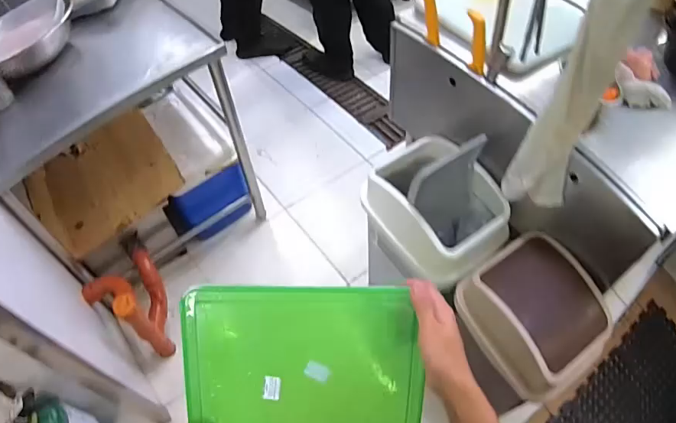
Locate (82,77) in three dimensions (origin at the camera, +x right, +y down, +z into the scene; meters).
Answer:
(-0.686, -0.394, 1.125)

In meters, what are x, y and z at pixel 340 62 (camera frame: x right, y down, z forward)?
(0.028, -0.739, 2.246)

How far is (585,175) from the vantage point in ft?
2.764

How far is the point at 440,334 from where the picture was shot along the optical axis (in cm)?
50.3

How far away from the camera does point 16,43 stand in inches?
41.88

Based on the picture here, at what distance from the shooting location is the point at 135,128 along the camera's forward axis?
1.516 m

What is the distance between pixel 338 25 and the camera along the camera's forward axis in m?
2.067

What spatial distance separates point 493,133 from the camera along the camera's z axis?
1005 mm

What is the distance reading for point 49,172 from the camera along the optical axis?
1.604 meters

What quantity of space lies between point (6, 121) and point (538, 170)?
4.429 feet

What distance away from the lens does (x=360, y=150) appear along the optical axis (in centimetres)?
192.3

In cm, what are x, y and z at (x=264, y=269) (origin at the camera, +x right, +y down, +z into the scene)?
(-27.0, 21.1, 170.3)

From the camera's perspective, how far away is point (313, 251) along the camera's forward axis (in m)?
1.737

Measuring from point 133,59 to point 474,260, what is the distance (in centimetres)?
100.3
